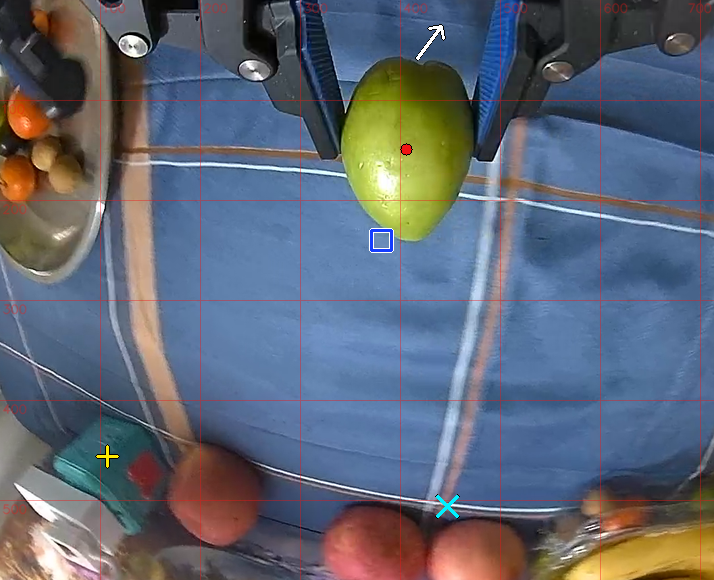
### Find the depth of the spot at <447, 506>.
270 millimeters

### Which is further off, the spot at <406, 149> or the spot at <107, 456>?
The spot at <107, 456>

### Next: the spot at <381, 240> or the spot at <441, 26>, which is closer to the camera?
The spot at <441, 26>

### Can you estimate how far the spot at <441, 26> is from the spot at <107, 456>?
387 millimeters

